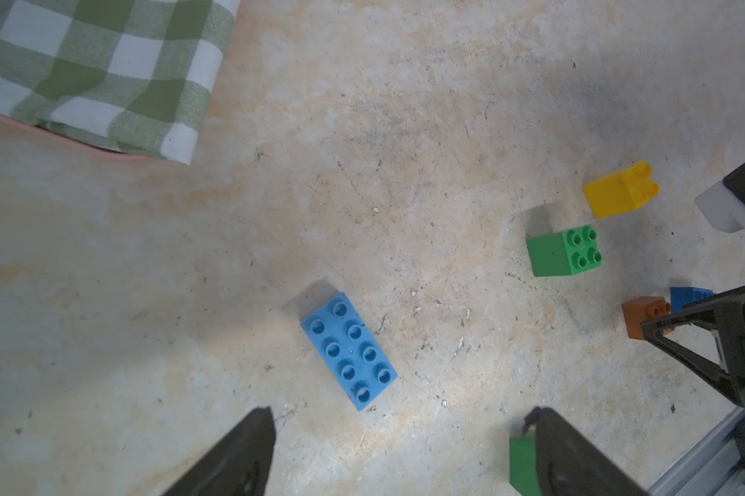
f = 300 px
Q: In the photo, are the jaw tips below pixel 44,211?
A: Yes.
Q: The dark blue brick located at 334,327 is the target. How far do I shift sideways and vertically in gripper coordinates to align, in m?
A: Shift 0.035m to the left and 0.037m down.
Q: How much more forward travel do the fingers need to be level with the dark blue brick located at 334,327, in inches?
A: Close to 3.1in.
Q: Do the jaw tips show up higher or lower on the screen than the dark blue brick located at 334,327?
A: The jaw tips are lower in the picture.
